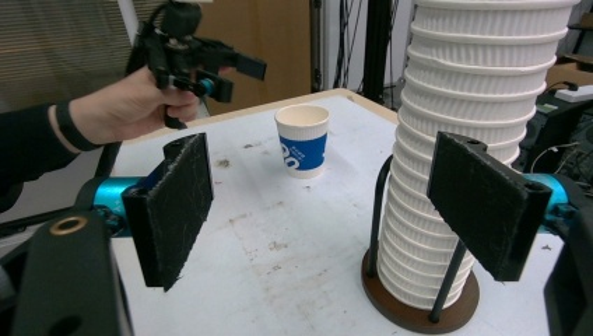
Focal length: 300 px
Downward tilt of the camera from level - 33°
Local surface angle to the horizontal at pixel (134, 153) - 0°
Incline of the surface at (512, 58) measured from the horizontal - 90°
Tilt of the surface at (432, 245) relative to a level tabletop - 88°
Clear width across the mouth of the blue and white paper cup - 66 mm
